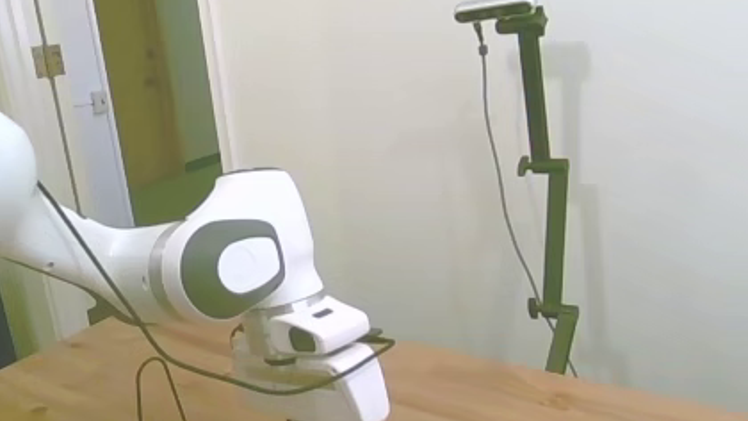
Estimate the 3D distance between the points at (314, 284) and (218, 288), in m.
0.124
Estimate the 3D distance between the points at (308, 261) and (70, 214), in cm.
22.6
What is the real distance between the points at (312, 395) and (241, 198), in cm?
20.0
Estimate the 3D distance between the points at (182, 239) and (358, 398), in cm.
20.8
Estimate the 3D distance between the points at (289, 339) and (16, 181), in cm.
29.1
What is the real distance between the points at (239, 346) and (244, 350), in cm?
1.0
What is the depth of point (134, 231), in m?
0.674
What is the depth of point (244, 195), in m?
0.644
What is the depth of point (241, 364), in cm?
75.3
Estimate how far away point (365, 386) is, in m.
0.626
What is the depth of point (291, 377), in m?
0.694
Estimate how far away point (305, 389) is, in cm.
67.7
